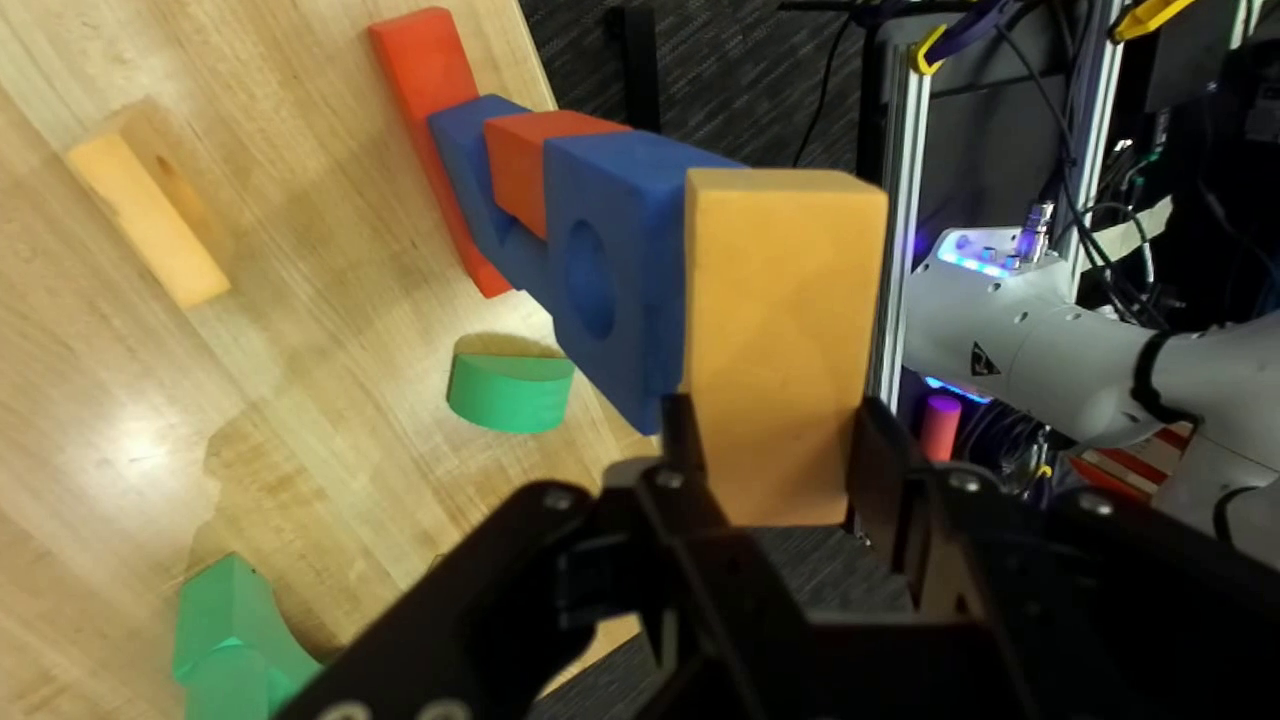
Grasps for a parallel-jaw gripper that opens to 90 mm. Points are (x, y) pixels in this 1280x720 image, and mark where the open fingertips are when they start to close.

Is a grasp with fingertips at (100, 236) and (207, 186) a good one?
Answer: Yes

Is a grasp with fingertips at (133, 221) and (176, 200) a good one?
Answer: No

